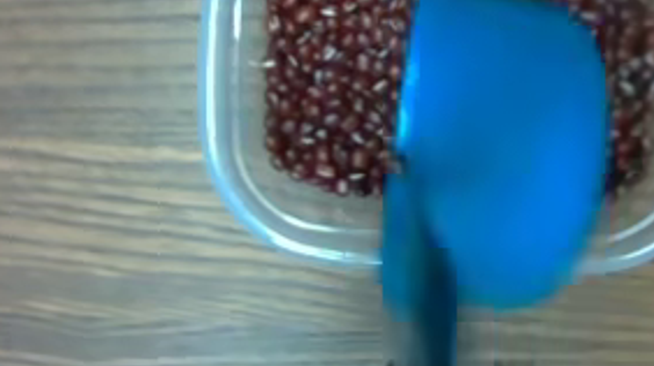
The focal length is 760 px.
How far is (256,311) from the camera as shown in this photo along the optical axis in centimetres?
32.1

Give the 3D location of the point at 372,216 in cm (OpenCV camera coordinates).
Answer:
(1.7, 1.2, 26.7)

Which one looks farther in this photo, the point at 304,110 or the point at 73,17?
the point at 73,17

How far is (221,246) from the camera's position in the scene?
0.32m

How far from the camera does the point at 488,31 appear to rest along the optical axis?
0.735 feet

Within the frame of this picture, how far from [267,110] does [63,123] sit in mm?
98

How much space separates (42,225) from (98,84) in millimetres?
63

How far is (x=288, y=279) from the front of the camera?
31.6cm

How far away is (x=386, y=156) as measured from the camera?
268 mm

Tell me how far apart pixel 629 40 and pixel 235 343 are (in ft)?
0.65

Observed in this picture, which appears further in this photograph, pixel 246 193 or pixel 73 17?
pixel 73 17

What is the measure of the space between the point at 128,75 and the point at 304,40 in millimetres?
86

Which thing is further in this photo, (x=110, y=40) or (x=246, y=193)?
(x=110, y=40)

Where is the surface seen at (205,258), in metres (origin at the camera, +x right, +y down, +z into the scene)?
(-0.048, 0.030, 0.319)

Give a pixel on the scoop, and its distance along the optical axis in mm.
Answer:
[499,158], 218 mm

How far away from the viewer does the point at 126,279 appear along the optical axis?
325 millimetres

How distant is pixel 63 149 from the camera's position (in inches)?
12.48

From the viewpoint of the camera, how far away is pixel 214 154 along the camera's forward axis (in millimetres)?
233
